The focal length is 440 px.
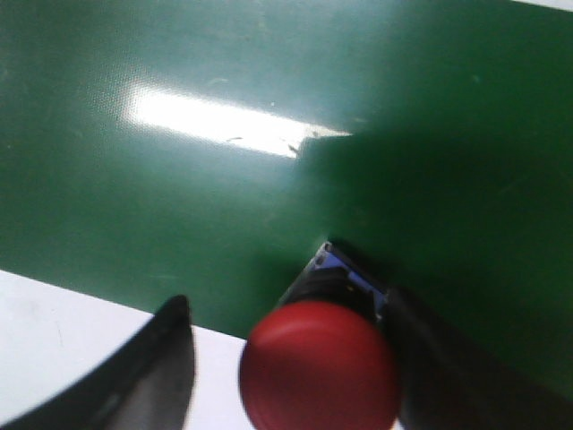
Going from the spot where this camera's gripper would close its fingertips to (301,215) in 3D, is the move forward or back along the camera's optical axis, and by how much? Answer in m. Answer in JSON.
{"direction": "forward", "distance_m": 0.056}

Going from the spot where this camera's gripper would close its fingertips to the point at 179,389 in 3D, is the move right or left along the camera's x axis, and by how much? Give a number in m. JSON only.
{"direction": "left", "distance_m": 0.030}

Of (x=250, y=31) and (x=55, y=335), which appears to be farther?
(x=55, y=335)

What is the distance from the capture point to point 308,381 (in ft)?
0.311

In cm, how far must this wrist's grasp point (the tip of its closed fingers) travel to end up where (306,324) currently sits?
2.0

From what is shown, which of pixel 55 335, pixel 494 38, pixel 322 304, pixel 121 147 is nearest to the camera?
pixel 322 304

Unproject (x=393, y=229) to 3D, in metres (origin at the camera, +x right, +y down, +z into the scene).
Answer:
(0.042, 0.010, 0.168)

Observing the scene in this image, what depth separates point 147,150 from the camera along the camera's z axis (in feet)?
0.584

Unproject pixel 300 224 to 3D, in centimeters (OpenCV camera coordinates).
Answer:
(0.7, 0.8, 17.3)

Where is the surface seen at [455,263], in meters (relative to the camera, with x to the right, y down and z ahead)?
(0.064, 0.022, 0.166)

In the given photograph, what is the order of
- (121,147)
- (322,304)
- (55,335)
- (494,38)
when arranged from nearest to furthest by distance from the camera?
(322,304) < (494,38) < (121,147) < (55,335)

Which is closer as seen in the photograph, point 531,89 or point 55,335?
point 531,89

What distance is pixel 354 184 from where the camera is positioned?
168mm

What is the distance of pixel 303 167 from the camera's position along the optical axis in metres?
0.170

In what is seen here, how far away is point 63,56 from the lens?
0.586 ft

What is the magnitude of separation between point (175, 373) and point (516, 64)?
148 millimetres

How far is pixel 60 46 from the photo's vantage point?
178 mm

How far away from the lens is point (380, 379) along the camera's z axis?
0.095 metres

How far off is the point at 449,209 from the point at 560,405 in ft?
0.345

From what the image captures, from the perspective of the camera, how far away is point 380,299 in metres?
0.152

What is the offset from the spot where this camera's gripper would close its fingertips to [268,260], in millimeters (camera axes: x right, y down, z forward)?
(-9, -10, 60)

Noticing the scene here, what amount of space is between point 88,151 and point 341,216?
4.18 inches

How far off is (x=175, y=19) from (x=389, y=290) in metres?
0.128

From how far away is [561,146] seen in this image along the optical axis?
156 millimetres

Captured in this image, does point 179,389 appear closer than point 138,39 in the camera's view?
Yes

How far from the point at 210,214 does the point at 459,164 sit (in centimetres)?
9.7

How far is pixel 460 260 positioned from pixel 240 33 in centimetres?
11.9
